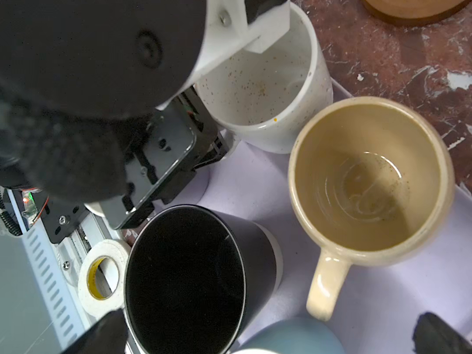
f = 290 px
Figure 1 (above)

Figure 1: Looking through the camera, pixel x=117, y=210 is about 0.155 metres away.
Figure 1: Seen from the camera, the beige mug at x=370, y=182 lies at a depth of 0.227 metres.
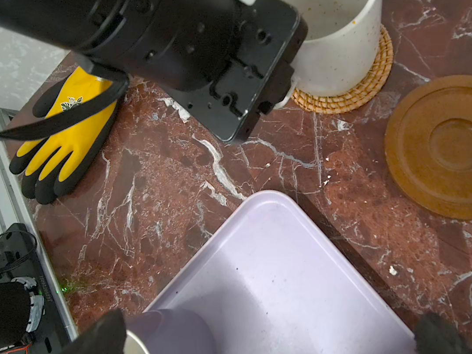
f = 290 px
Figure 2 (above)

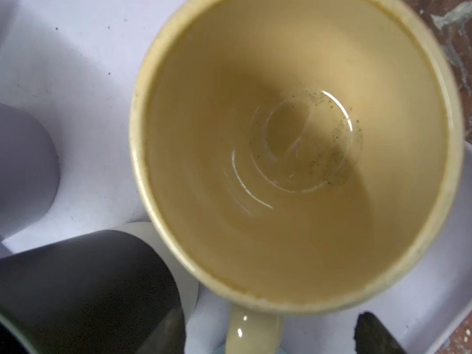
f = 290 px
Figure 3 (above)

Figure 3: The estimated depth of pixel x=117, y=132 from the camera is 0.188 metres.
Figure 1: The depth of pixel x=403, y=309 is 0.217 metres.
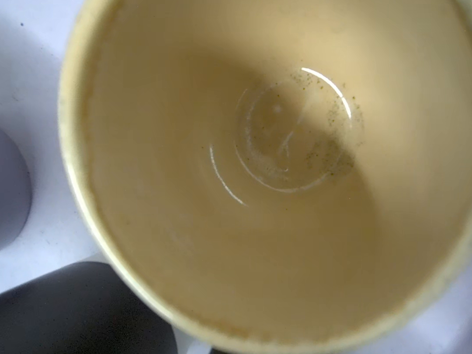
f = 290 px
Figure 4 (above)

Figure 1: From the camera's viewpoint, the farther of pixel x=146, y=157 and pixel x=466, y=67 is pixel x=466, y=67.
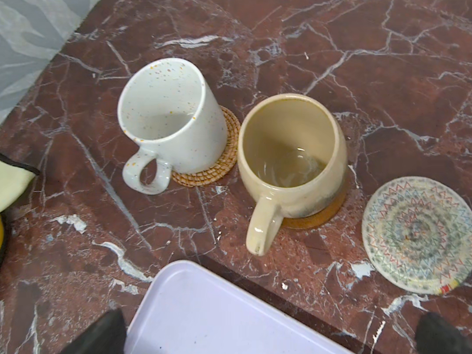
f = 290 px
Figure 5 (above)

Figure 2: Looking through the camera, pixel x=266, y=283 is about 0.268 metres away.
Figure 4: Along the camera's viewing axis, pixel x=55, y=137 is 0.171 metres out.
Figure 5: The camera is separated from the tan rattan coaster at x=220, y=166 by 0.356 metres.
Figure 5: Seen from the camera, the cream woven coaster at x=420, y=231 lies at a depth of 0.273 metres.
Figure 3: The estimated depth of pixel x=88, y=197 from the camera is 0.199 metres.
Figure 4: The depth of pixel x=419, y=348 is 0.140 metres.
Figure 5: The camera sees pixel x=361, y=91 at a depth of 0.343 metres.
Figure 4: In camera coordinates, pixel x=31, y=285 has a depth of 0.116 metres.
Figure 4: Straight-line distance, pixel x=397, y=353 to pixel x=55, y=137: 0.206 metres.
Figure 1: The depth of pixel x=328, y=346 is 0.197 metres.
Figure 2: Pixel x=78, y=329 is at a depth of 0.352 metres.
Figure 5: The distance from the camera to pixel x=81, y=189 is 0.406 metres.
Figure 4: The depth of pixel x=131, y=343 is 0.109 metres.
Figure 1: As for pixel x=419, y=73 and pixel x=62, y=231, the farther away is pixel x=62, y=231.
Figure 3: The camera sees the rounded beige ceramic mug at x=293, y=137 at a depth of 0.143 metres.
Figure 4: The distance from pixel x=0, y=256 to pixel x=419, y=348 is 0.232 metres.
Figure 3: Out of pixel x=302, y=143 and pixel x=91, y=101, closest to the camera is pixel x=302, y=143.
